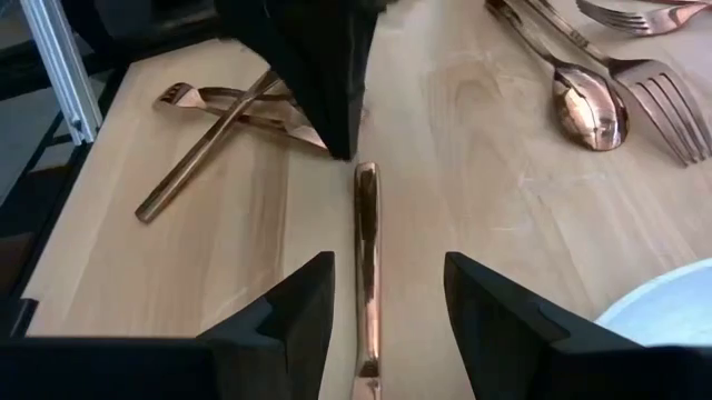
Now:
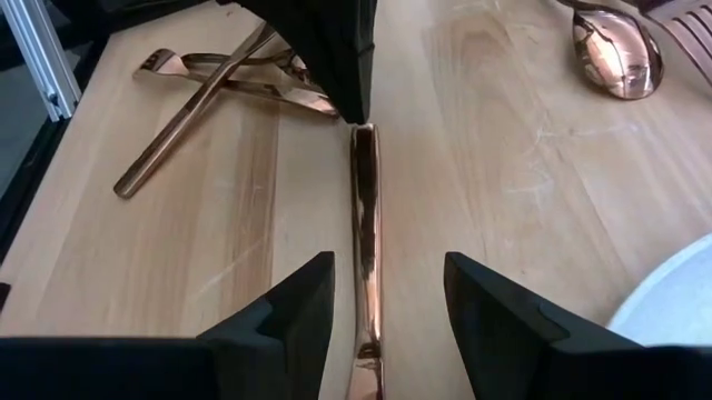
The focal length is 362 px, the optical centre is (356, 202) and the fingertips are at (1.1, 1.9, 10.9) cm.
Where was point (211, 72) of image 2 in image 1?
[228, 107]
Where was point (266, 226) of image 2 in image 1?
[277, 252]
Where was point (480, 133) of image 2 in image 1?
[469, 176]
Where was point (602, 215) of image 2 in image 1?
[573, 254]
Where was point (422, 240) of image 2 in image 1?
[416, 271]
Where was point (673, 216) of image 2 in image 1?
[632, 258]
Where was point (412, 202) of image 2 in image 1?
[408, 238]
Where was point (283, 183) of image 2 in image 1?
[292, 213]
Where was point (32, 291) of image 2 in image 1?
[58, 307]
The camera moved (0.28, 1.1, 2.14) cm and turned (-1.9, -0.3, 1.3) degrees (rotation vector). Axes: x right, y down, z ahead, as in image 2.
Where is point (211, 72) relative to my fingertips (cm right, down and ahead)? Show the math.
Match in image 1: (228, 107)
Lens distortion: small
With the camera's turn undone = (228, 107) rotated by (1.9, 0.3, -1.3) degrees = (227, 97)
Shift in y = 97 - 72 = 25 px
Pixels from centre = 97 - 202 = -105 px
Depth = (focal length · move down - pixels from centre · move ahead) / shift = (362 · 1.1 - (-105) · 2.14) / 25 = (398.2 - (-224.7)) / 25 = 622.9 / 25 = 24.9 cm
Right of the camera = (x - centre x) · depth / focal length = (211 - 356) · 24.9 / 362 = -10.0 cm
Down from the camera = (y - centre y) · depth / focal length = (72 - 202) · 24.9 / 362 = -8.9 cm
Offset = (right, down, depth) - fingertips = (-10.0, -8.9, 24.9) - (1.1, 1.9, 10.9) = (-11.1, -10.8, 14.0) cm
Between the fingers? no
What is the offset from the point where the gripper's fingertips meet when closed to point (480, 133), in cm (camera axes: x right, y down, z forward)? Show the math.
Match in image 1: (469, 176)
Lens distortion: small
With the camera's turn undone = (469, 176) rotated by (1.9, 0.3, -1.3) degrees = (471, 161)
Shift in y = 161 - 133 = 28 px
Pixels from centre = 161 - 202 = -41 px
Depth = (focal length · move down - pixels from centre · move ahead) / shift = (362 · 1.1 - (-41) · 2.14) / 28 = (398.2 - (-87.74)) / 28 = 485.94 / 28 = 17.4 cm
Right of the camera = (x - centre x) · depth / focal length = (480 - 356) · 17.4 / 362 = 6.0 cm
Down from the camera = (y - centre y) · depth / focal length = (133 - 202) · 17.4 / 362 = -3.3 cm
Offset = (right, down, depth) - fingertips = (6.0, -3.3, 17.4) - (1.1, 1.9, 10.9) = (4.9, -5.2, 6.5) cm
Between the fingers? no
